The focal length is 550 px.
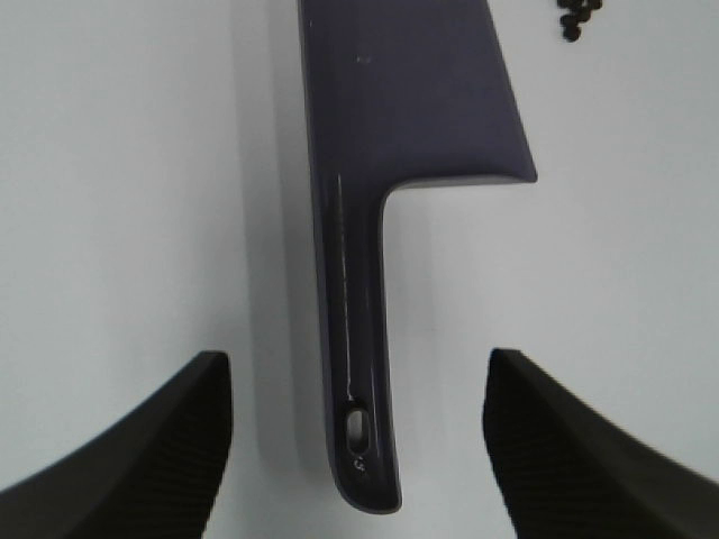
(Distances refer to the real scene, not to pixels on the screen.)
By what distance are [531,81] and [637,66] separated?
2.58 inches

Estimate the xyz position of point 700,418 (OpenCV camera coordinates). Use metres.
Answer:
(0.184, 0.093, 0.300)

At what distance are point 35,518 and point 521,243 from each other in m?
0.259

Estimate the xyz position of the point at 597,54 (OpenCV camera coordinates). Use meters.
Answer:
(0.132, -0.105, 0.309)

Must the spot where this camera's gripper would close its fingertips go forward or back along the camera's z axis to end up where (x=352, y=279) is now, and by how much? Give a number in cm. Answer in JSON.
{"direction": "forward", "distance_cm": 14.3}

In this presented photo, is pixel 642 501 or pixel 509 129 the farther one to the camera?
pixel 509 129

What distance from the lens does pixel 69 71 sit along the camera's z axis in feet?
0.834

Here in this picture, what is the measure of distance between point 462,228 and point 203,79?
0.480 ft

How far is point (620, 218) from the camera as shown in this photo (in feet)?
0.988

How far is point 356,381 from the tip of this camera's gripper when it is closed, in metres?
0.143

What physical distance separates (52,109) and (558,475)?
0.255 meters

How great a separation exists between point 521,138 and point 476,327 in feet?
0.333

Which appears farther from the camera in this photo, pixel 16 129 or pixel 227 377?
pixel 16 129

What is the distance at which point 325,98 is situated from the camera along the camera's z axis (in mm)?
269

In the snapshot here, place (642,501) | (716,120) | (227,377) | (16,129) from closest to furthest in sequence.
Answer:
(642,501), (227,377), (16,129), (716,120)

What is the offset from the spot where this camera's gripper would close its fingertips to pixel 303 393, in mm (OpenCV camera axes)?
(-25, 38, 140)

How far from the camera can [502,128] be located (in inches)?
11.38

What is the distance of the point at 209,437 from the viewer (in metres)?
0.103

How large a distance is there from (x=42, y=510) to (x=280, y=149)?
219 mm

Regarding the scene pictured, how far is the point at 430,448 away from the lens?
27.0 centimetres

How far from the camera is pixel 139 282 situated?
0.822 feet

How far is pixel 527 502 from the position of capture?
0.099 m

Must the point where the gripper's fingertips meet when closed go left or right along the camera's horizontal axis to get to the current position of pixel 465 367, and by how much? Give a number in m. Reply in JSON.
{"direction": "right", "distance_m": 0.054}

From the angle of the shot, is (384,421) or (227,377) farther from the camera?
(384,421)

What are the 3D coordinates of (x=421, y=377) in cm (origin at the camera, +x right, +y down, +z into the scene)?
(3.2, 6.5, 27.2)

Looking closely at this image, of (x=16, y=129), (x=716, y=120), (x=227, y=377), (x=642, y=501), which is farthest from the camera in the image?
(x=716, y=120)

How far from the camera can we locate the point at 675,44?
0.319m
